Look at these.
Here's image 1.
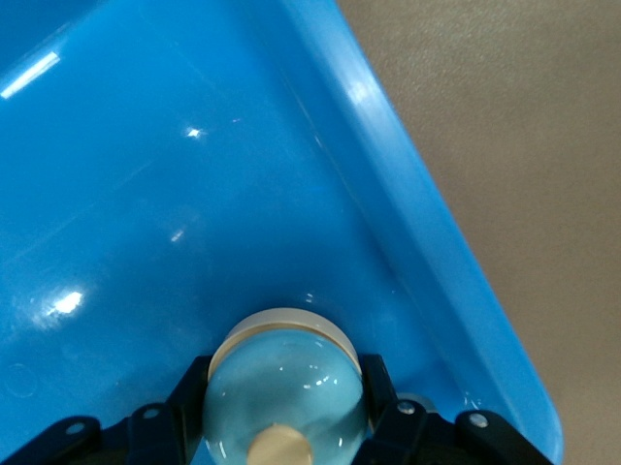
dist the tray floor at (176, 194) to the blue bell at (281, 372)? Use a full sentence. Measured point to point, the tray floor at (176, 194) and the blue bell at (281, 372) are 8.2 centimeters apart.
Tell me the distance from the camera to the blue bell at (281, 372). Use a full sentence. The estimated depth of the blue bell at (281, 372) from the camera is 11.9 centimeters.
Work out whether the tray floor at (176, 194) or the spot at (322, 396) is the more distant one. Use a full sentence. Comparing the spot at (322, 396) and the tray floor at (176, 194), the more distant object is the tray floor at (176, 194).
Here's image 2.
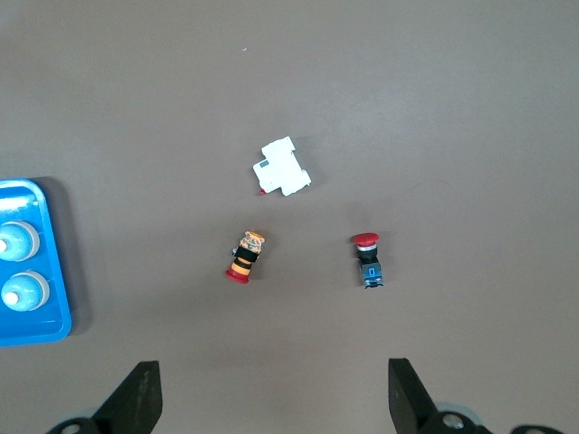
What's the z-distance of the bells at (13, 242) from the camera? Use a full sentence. In camera coordinates, the bells at (13, 242) have a depth of 59.2 centimeters.
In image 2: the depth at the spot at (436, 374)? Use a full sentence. The spot at (436, 374) lies at roughly 62.1 centimeters from the camera.
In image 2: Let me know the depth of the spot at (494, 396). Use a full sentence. The photo places the spot at (494, 396) at a depth of 61.9 centimeters.
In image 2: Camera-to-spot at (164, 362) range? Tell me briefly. The depth of the spot at (164, 362) is 65.1 centimeters.
